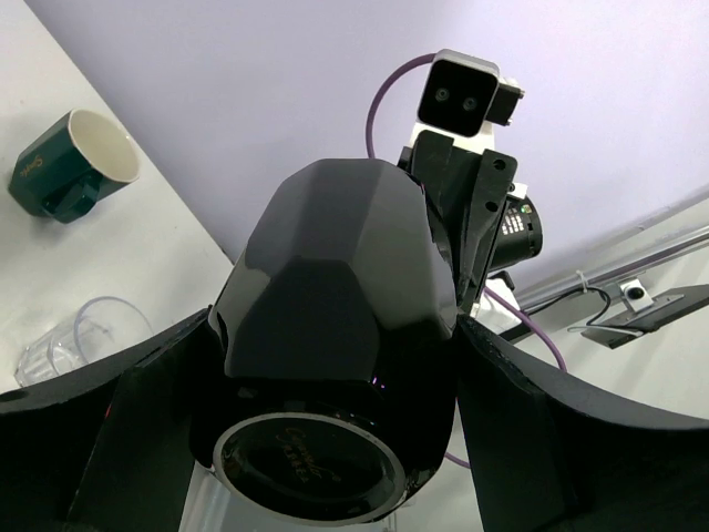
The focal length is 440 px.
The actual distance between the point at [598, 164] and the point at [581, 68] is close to 0.16 m.
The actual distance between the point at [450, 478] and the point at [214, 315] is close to 1.17 m.
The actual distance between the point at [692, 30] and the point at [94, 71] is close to 0.90 m.
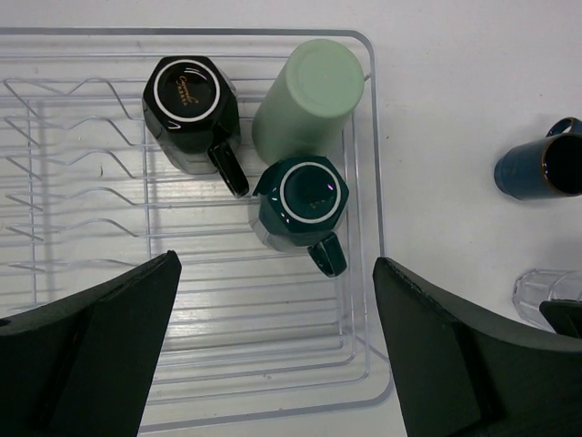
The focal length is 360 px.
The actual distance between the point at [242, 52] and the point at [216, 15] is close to 0.05 m.
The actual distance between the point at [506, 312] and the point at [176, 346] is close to 0.39 m.
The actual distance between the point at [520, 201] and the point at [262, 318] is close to 0.34 m.
